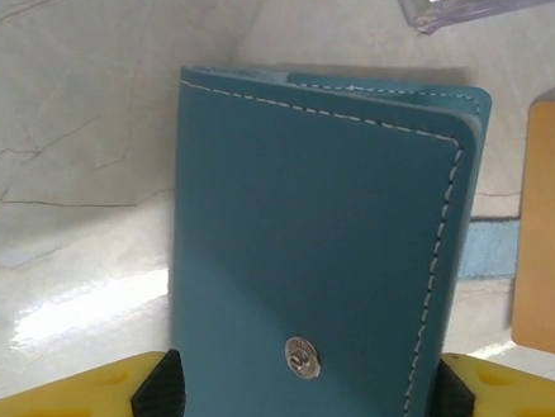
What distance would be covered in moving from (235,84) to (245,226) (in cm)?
2.9

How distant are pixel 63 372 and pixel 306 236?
0.09 m

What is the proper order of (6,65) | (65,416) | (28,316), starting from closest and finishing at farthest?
(65,416), (6,65), (28,316)

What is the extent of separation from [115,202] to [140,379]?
0.195 ft

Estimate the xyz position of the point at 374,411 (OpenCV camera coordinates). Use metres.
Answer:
(0.018, 0.037, 0.092)

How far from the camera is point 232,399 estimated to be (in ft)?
0.39

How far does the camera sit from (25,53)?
111 mm

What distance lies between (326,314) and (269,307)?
0.01m

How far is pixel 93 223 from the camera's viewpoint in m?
0.13

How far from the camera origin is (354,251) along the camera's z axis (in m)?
0.09

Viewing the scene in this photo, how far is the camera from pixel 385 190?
81 mm

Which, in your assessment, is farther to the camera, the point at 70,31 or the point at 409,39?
the point at 409,39

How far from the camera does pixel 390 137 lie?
0.08m

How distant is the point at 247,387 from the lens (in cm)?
11.5

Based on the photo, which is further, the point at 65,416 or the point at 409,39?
the point at 409,39

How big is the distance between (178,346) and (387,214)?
7.5 cm

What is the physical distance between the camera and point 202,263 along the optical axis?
11.8 cm

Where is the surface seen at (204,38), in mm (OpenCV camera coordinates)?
(-17, -41, 119)

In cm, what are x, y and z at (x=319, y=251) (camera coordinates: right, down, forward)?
(0.8, 0.8, 9.3)

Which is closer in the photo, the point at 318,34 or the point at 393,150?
the point at 393,150

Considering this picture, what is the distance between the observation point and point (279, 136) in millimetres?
94

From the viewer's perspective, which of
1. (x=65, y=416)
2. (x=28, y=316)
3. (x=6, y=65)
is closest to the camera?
(x=65, y=416)
